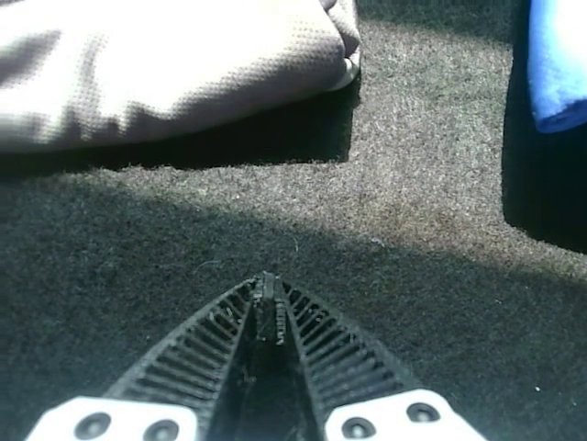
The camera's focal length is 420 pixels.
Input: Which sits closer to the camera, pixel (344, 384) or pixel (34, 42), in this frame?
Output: pixel (344, 384)
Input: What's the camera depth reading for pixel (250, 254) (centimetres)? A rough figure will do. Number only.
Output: 14
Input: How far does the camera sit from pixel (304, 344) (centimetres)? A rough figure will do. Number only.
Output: 10
